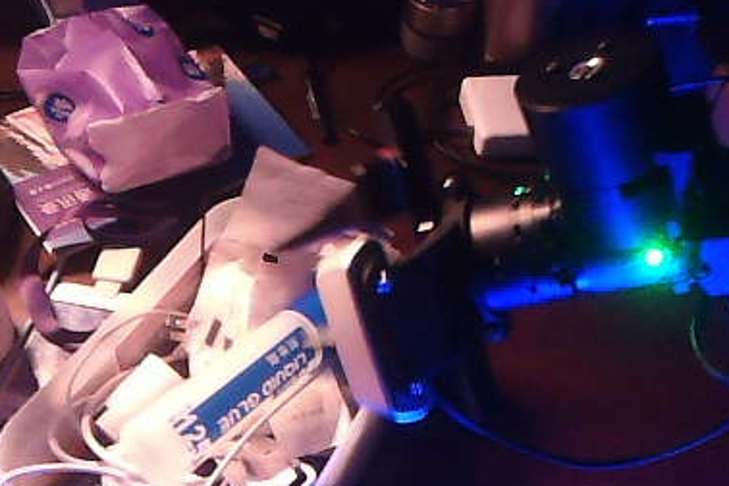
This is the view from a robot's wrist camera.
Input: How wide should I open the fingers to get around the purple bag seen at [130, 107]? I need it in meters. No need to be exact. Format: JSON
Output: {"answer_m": 0.12}
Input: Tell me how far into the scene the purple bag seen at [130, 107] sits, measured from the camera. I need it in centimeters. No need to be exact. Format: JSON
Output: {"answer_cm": 60}
